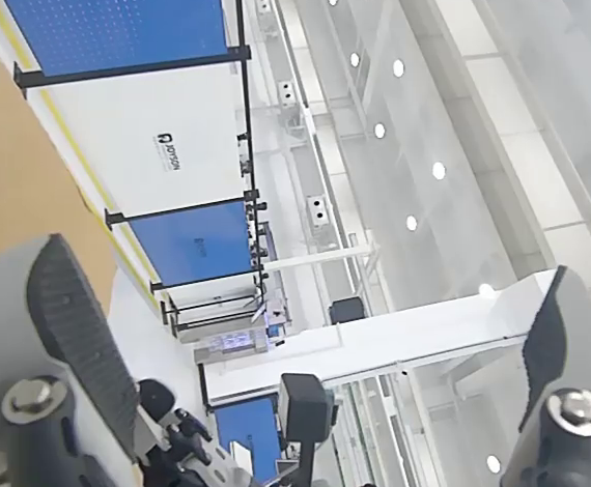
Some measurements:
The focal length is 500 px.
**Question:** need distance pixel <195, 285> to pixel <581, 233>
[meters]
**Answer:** around 4.009 m

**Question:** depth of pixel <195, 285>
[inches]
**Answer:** around 186.2 in

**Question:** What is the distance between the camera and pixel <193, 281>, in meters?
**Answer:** around 4.702 m

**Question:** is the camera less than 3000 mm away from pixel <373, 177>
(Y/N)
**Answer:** N

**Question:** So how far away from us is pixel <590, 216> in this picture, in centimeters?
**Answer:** around 512.7 cm

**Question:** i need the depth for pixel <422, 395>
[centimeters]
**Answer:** around 724.5 cm

